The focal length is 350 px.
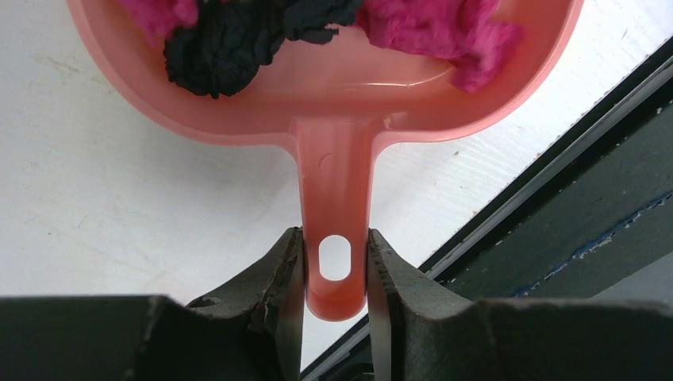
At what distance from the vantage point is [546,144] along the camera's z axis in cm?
16.8

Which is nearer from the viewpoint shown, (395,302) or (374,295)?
(395,302)

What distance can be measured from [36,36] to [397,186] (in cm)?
15.4

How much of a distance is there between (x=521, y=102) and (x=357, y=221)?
0.227 feet

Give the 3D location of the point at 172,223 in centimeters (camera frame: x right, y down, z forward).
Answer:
(-8.8, 1.5, 18.0)

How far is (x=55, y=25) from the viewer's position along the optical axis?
11.4 cm

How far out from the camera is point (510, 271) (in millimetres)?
245

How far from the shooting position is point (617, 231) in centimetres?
22.3

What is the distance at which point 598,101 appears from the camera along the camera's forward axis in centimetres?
15.4

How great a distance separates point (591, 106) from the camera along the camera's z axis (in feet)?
0.51

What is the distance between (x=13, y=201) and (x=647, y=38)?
28.6cm

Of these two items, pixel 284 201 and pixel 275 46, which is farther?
pixel 284 201

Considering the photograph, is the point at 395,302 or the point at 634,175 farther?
the point at 634,175

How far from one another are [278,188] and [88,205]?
3.68 inches

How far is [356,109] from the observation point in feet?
0.41

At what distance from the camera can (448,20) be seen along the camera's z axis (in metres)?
0.11

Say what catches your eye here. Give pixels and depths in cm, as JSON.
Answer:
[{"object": "dustpan", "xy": [333, 111], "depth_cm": 12.4}]

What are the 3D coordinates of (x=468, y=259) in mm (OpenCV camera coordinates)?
(88, 44, 237)
